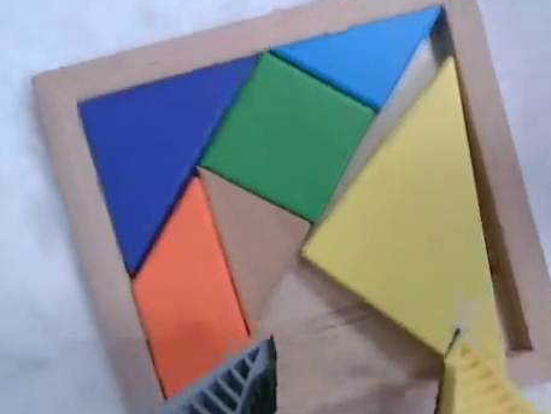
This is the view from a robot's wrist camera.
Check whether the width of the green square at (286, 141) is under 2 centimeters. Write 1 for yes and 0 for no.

0

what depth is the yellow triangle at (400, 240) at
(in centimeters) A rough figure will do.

16 centimeters

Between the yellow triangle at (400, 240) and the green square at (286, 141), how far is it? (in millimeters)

43 millimeters

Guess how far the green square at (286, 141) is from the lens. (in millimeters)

152 millimeters

